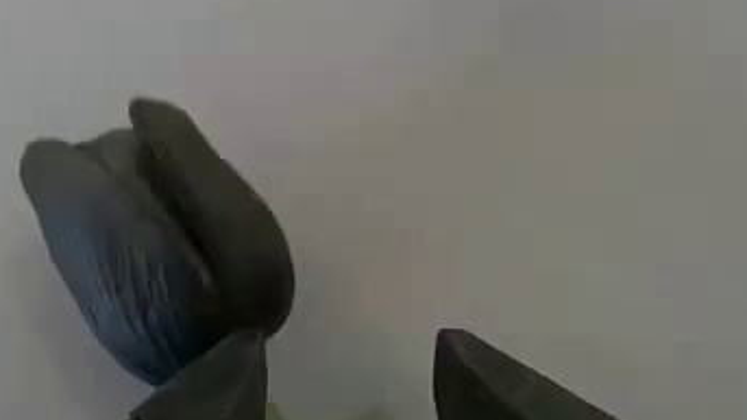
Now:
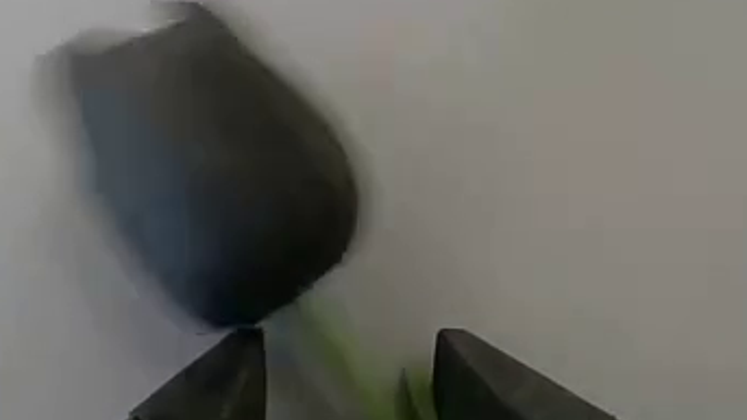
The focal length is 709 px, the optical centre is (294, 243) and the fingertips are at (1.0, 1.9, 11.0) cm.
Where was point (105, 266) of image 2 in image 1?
[63, 317]
